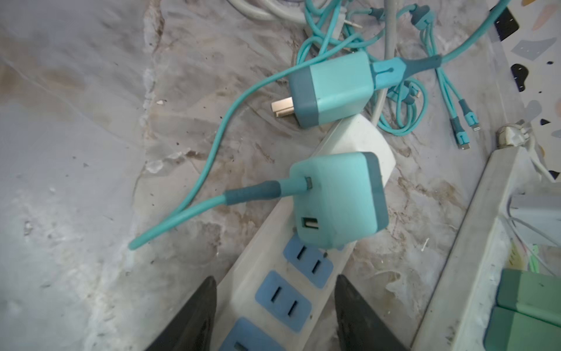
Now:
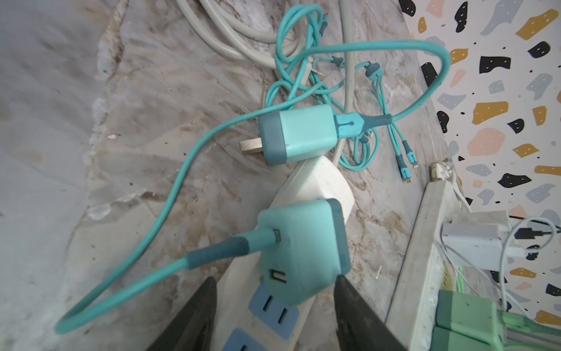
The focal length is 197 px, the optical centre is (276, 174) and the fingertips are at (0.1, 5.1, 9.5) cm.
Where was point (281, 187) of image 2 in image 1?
[315, 150]
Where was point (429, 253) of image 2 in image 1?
[491, 227]
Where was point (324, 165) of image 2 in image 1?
[360, 123]
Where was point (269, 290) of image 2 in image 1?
[302, 238]
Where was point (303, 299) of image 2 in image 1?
[336, 243]
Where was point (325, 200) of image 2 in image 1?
[360, 153]
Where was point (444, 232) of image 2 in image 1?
[513, 205]
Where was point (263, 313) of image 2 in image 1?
[297, 262]
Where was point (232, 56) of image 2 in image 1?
[260, 17]
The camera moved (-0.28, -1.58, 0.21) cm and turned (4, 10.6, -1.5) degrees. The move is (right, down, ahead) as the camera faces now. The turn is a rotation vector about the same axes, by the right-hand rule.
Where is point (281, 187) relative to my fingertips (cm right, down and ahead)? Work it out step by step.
Same point in image 1: (315, 150)
Lens distortion: small, but non-square pixels can throw off triangulation
Depth ~ 15.5 cm
Right of the camera = (x - centre x) * depth / focal length = (281 - 276) * 15.5 / 197 = 0.4 cm
Down from the camera = (y - centre y) * depth / focal length = (187 - 174) * 15.5 / 197 = 1.0 cm
From the fingertips = (right, down, depth) - fingertips = (0.4, 1.0, 15.5) - (0.1, 5.1, 9.5) = (0.3, -4.1, 6.0) cm
Between the fingers? no
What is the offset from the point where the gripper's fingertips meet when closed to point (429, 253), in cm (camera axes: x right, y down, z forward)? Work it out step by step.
Same point in image 1: (491, 227)
Lens distortion: small, but non-square pixels can throw off triangulation
Depth ~ 23.8 cm
Right of the camera ~ 18.7 cm
Down from the camera ~ 8.9 cm
From the fingertips = (right, down, depth) - fingertips = (18.7, 8.9, 23.8) - (0.1, 5.1, 9.5) = (18.6, 3.8, 14.3) cm
Between the fingers? no
